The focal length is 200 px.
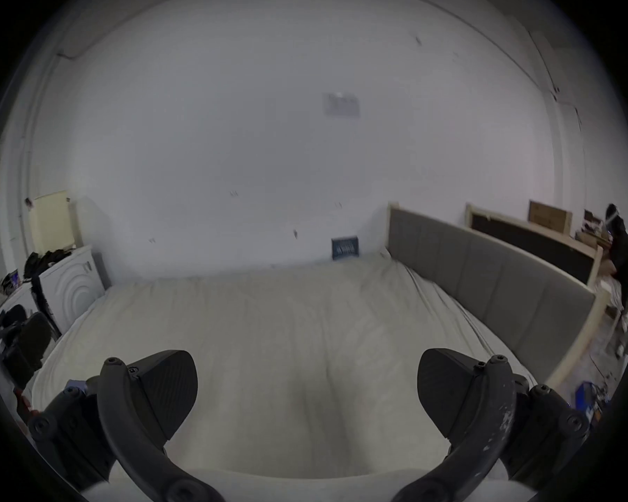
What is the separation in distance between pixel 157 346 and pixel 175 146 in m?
1.08

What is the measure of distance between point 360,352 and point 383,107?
4.410 ft

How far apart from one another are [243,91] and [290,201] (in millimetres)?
744

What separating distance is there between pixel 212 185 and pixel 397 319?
1142 mm

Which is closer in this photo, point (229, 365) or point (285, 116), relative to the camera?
point (229, 365)

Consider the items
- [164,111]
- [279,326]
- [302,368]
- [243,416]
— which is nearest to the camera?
[243,416]

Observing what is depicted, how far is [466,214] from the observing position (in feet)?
4.35

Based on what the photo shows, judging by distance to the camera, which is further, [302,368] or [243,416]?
[302,368]

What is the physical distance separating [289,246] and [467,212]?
1470 millimetres

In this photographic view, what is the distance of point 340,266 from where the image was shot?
1088 millimetres

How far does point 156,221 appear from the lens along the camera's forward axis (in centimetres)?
100.6

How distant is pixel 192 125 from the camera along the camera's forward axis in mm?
870

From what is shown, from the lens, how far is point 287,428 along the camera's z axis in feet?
1.04

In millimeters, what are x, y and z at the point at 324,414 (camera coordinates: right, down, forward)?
(27, 373, 350)

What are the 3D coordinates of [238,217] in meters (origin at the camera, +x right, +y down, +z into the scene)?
(-0.444, -0.196, 1.099)

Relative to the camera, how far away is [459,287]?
23.30 inches

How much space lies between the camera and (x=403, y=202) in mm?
1227

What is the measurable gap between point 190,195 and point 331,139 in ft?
2.93

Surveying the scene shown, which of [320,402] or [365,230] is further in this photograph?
[365,230]

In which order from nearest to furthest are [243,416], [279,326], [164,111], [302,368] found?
1. [243,416]
2. [302,368]
3. [279,326]
4. [164,111]

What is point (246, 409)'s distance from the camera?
0.36m

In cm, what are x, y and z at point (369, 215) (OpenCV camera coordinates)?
(35.7, -23.0, 122.1)

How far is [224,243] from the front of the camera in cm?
113.1
